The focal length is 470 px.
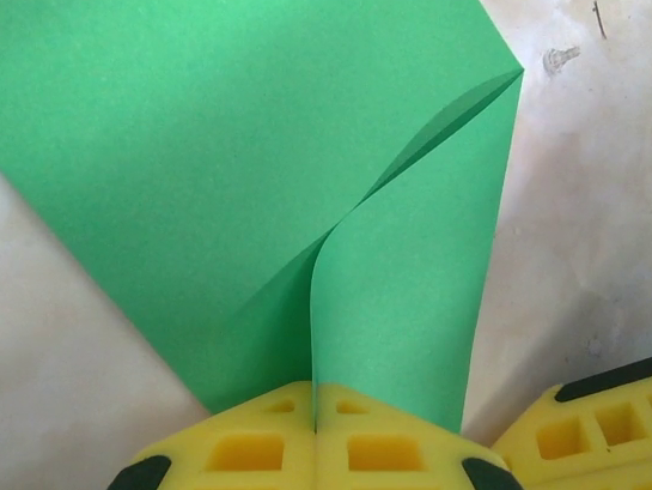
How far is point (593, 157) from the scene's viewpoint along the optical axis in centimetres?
12.9

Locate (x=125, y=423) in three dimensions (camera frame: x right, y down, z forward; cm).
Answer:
(-3.5, 3.1, 8.0)

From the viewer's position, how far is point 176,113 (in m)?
0.078

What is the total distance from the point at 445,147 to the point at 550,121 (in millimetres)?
37

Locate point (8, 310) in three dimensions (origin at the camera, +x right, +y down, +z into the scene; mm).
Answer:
(-49, 10, 71)

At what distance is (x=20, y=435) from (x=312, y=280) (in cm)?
5.5

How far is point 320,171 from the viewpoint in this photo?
9.1cm

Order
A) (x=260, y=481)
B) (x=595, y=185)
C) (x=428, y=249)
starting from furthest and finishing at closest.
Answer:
(x=595, y=185), (x=428, y=249), (x=260, y=481)

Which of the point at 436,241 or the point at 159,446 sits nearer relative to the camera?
the point at 159,446

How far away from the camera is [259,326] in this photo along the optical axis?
8.8 centimetres

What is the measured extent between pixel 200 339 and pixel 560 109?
10.5 centimetres

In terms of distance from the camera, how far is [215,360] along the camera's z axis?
0.085 m

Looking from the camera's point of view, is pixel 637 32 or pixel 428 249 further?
pixel 637 32

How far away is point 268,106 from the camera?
0.085 m

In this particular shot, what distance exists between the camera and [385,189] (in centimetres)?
9.7

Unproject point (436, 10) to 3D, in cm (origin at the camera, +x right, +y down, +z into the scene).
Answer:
(2.4, -5.0, 10.0)

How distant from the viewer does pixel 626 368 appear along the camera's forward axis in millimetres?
107

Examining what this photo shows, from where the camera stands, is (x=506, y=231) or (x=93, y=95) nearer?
(x=93, y=95)

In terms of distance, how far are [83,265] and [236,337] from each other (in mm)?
29

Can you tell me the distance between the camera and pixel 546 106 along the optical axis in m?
0.119

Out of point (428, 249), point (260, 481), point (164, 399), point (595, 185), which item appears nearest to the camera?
point (260, 481)

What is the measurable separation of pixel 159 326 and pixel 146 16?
52mm

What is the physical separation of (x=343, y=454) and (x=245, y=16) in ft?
0.241
